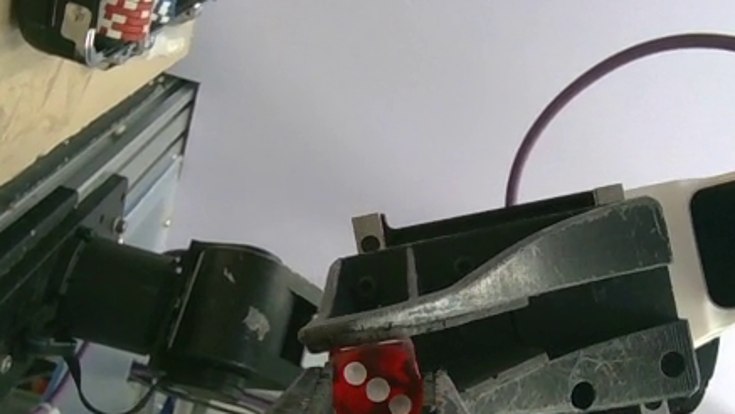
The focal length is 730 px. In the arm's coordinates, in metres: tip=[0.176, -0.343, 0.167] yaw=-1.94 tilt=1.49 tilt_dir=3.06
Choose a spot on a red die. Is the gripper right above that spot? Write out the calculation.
Red die: at (374, 389)
Going straight down, the gripper lands at: (377, 382)
Error right in the picture ≈ 0.000 m
Error up in the picture ≈ 0.003 m
Picture right, in the arm's axes = (cos(yaw), sin(yaw)) = (cos(-1.94), sin(-1.94)) = (-0.361, -0.933)
Picture up, in the arm's axes = (-sin(yaw), cos(yaw)) = (0.933, -0.361)
Move = error right * picture right + error up * picture up = 0.000 * (-0.361, -0.933) + 0.003 * (0.933, -0.361) = (0.003, -0.001) m
New position = tip + move = (0.176, -0.343) + (0.003, -0.001) = (0.179, -0.344) m
Length of the move = sqrt(0.003^2 + (-0.001)^2) = 0.003 m
Lined up (within 0.02 m)? 0.003 < 0.02, so yes
